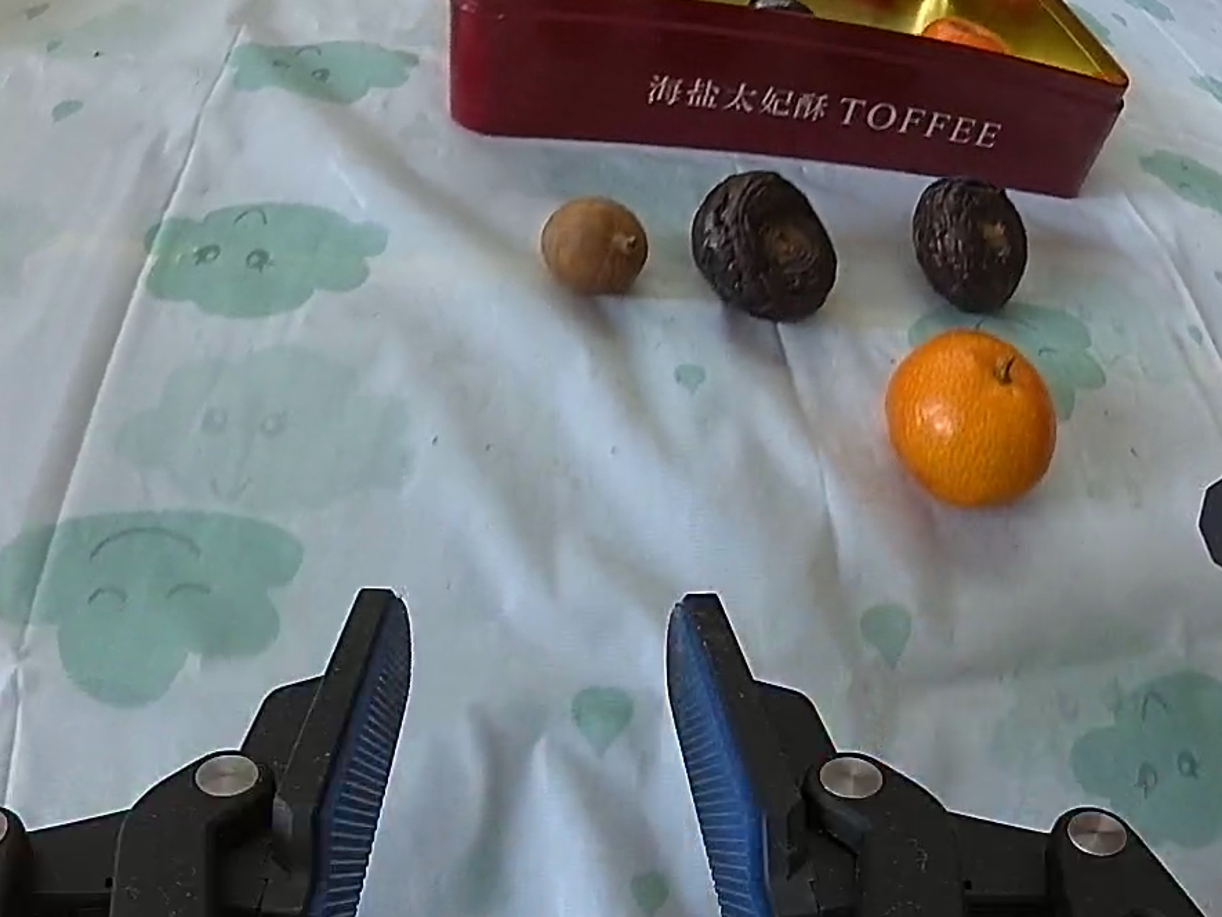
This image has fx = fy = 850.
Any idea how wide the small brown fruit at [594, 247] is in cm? approx. 2.6cm
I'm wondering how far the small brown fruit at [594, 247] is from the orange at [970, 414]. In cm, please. approx. 9.4cm
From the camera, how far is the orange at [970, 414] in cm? approx. 16.5cm
